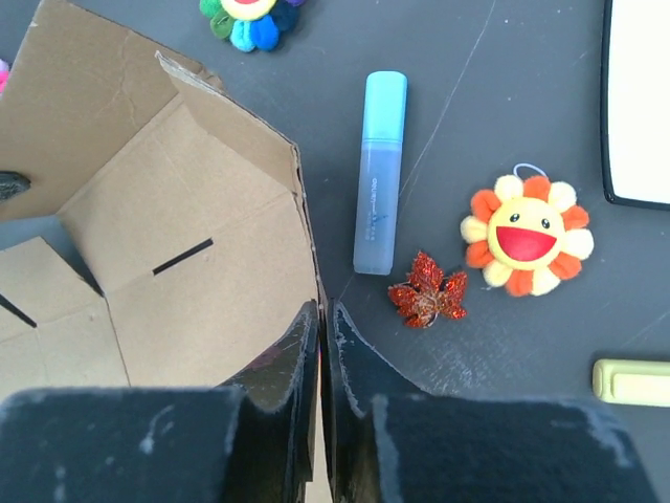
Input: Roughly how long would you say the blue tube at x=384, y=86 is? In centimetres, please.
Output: Approx. 11.7 centimetres
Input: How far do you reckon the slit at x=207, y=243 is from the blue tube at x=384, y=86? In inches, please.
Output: Approx. 5.2 inches
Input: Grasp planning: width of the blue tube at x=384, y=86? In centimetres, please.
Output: Approx. 2.3 centimetres
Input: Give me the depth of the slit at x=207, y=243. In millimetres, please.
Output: Approx. 216 millimetres
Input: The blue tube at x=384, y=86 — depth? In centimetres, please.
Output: Approx. 23.5 centimetres
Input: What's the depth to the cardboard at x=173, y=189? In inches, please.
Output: Approx. 8.5 inches
